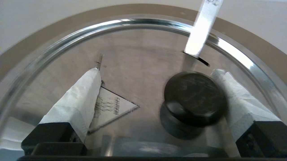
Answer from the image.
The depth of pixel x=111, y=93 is 131 mm.
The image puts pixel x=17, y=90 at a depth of 119 mm.
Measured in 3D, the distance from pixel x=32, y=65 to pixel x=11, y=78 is 19 mm.
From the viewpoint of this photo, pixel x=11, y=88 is 118 mm away.
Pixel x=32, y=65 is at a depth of 131 mm.
